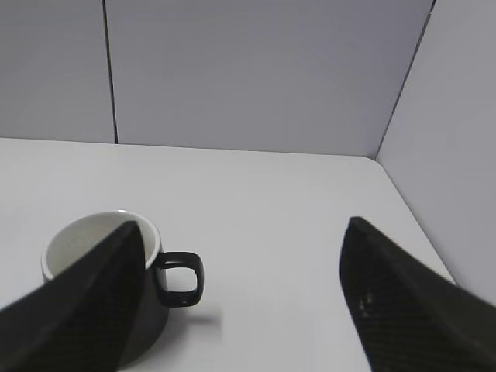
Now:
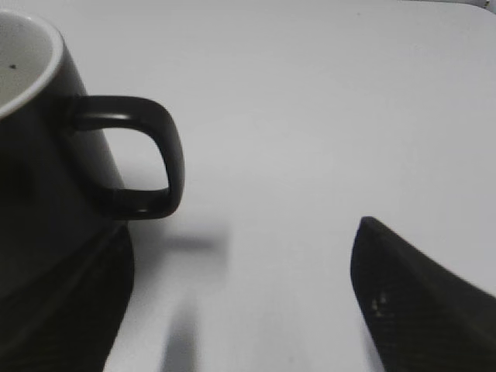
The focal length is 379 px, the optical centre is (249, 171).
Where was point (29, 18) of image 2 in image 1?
[136, 216]
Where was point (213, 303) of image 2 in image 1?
[216, 349]
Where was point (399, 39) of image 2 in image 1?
[316, 182]
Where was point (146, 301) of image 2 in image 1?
[183, 350]
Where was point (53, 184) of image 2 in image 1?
[151, 293]
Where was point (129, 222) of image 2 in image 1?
[168, 309]
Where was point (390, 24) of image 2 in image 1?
[310, 172]
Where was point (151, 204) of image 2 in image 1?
[186, 299]
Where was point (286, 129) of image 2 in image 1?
[249, 248]
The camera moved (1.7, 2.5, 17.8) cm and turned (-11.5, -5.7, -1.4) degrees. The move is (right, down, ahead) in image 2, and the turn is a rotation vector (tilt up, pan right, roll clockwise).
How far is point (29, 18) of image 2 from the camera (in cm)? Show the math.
In image 1: (136, 216)
Lens distortion: small
Corrected for the turn = (136, 216) rotated by (11.5, 5.7, 1.4) degrees = (176, 137)
Disparity in x = 176 - 29 = 147 px
Pixels from centre = 176 - 249 = -73 px
Depth = (focal length · move right - pixels from centre · move ahead) / disparity = (379 · 1.7 - (-73) · 17.8) / 147 = (644.3 - (-1299.4)) / 147 = 1943.7 / 147 = 13.2 cm
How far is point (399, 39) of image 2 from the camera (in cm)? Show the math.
In image 1: (316, 182)
Lens distortion: small
Corrected for the turn = (316, 182) rotated by (11.5, 5.7, 1.4) degrees = (358, 107)
Disparity in y = 107 - 39 = 68 px
Pixels from centre = 107 - 171 = -64 px
Depth = (focal length · move down - pixels from centre · move ahead) / disparity = (379 · 2.5 - (-64) · 17.8) / 68 = (947.5 - (-1139.2)) / 68 = 2086.7 / 68 = 30.7 cm
